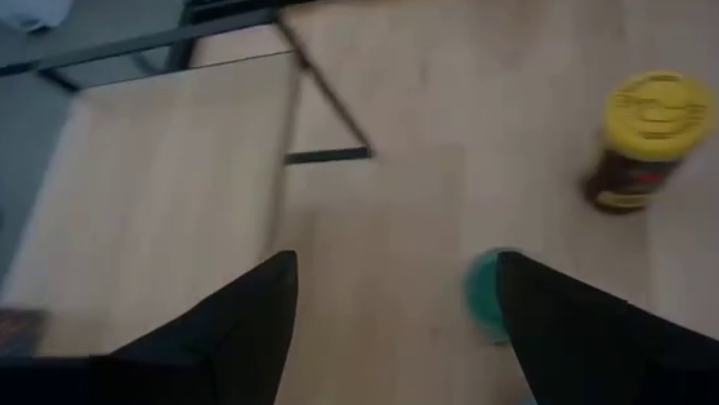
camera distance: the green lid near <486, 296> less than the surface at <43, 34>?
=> Yes
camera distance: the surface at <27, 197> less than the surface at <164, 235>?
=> No
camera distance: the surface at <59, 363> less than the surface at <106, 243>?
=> Yes
